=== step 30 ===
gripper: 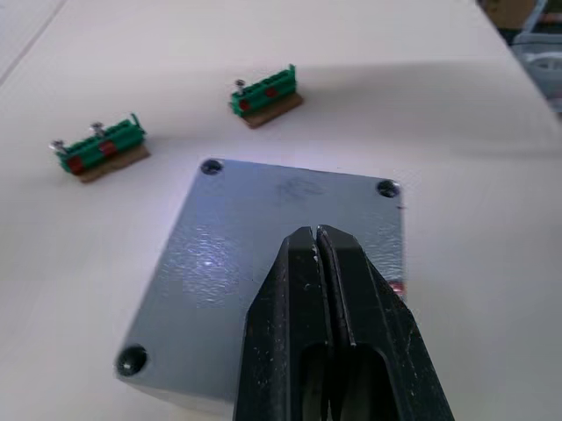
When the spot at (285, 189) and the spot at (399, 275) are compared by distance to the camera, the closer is the spot at (399, 275).
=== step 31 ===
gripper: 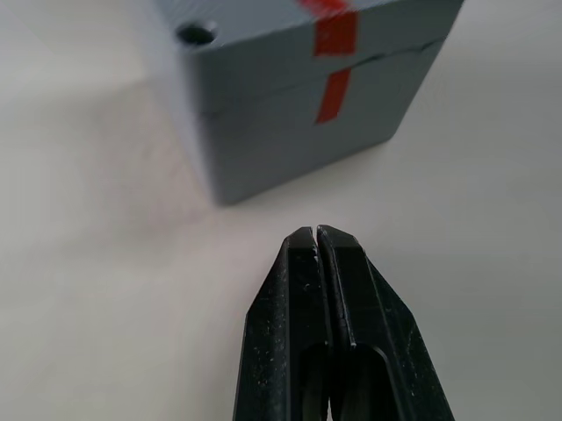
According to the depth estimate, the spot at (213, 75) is 72mm from the camera.
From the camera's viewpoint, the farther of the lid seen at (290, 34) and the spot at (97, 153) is the spot at (97, 153).
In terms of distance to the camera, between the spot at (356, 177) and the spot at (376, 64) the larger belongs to the spot at (356, 177).
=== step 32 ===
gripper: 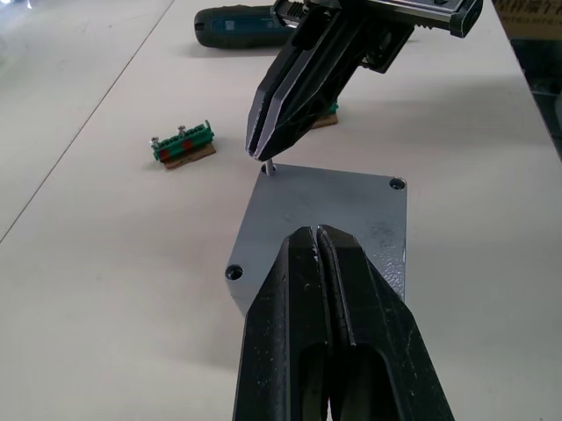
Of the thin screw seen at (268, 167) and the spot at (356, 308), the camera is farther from the thin screw seen at (268, 167).
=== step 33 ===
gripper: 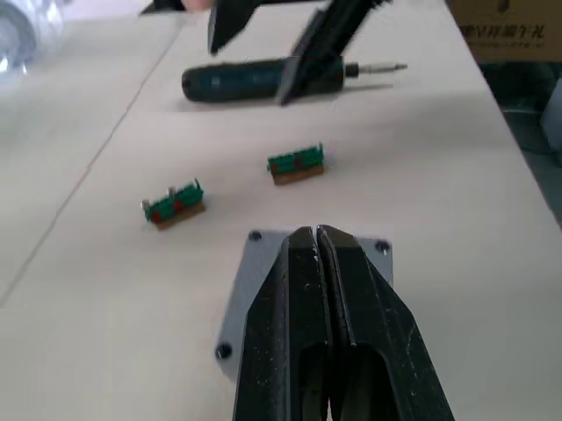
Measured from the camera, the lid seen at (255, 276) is 159mm away.
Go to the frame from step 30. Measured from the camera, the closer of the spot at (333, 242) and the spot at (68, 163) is the spot at (333, 242).
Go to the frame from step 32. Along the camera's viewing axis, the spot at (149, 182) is 268mm out.
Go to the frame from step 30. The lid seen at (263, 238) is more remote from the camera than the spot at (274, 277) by 28mm.
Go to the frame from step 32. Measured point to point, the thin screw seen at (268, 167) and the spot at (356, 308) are 121mm apart.
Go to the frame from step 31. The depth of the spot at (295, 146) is 107mm.
